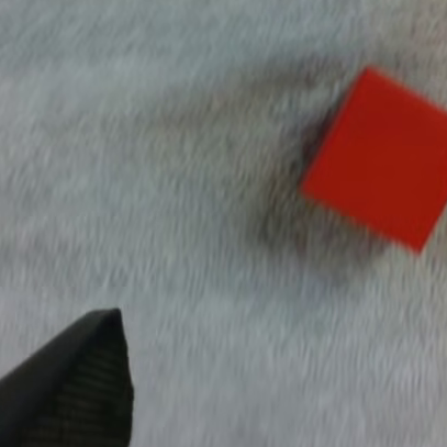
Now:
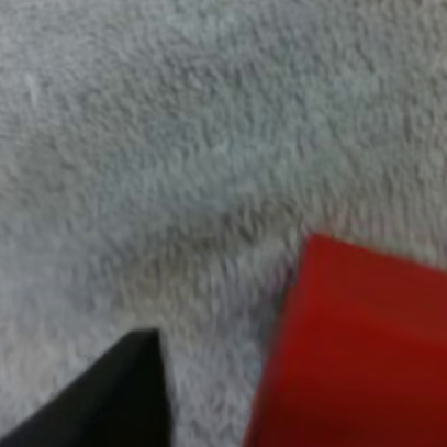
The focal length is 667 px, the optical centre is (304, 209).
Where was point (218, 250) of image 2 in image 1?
[290, 86]
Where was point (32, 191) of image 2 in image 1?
[190, 29]
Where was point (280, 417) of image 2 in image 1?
[337, 122]
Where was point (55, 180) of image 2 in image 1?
[205, 25]
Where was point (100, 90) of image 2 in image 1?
out of view
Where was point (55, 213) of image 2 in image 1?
[200, 45]
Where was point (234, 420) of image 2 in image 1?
[278, 199]
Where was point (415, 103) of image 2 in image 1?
[418, 20]
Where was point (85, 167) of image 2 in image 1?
[224, 20]
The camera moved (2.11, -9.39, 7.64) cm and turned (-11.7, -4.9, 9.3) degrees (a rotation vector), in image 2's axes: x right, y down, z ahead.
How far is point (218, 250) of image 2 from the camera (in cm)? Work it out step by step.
Match in image 1: (290, 86)
Lens distortion: small
Without the rotation = (290, 86) rotated by (11.7, 4.9, -9.3) degrees = (315, -63)
Shift in y = -63 - 250 = -313 px
Pixels from centre = -63 - 209 = -272 px
Depth = (focal length * move down - pixels from centre * move ahead) / shift = (667 * (-9.39) - (-272) * 7.64) / (-313) = (-6263.13 - (-2078.08)) / (-313) = -4185.05 / (-313) = 13.4 cm
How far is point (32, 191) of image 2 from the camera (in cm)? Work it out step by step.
Match in image 1: (190, 29)
Lens distortion: small
Without the rotation = (190, 29) rotated by (11.7, 4.9, -9.3) degrees = (201, -105)
Shift in y = -105 - 191 = -296 px
Pixels from centre = -105 - 209 = -314 px
Depth = (focal length * move down - pixels from centre * move ahead) / shift = (667 * (-9.39) - (-314) * 7.64) / (-296) = (-6263.13 - (-2398.96)) / (-296) = -3864.17 / (-296) = 13.1 cm
